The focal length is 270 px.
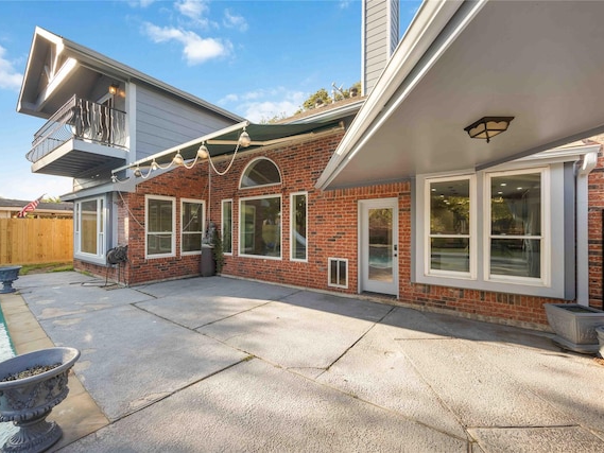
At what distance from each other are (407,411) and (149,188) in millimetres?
7870

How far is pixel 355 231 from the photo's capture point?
5.99 metres

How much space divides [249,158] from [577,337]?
24.9 ft

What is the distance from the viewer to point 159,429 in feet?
6.88

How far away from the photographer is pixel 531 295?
13.9ft

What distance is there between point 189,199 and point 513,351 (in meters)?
8.47

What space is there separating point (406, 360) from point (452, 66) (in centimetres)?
306

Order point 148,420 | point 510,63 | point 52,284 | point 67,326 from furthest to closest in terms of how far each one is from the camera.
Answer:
point 52,284 → point 67,326 → point 148,420 → point 510,63

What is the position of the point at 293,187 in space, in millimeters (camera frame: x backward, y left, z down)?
(-6932, 229, -1024)

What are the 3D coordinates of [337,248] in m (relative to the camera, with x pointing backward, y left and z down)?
(-6.24, -0.82, 0.52)

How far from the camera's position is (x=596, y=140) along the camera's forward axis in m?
3.90

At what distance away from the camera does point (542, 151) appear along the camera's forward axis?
3.66 m

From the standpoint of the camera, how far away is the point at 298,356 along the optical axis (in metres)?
3.32

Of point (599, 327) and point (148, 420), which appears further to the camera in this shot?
point (599, 327)

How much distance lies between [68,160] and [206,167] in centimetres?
382

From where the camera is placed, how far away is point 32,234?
36.5 feet

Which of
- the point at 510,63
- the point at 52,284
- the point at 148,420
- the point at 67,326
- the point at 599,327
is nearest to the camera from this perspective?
the point at 510,63

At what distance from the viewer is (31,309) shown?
5.32 meters

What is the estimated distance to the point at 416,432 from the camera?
207 cm

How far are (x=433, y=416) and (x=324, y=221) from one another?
14.9ft

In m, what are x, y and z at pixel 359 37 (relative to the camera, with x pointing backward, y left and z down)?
(-7.68, -1.65, -5.45)

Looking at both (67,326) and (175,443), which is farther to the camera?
(67,326)

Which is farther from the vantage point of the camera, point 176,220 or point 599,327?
point 176,220
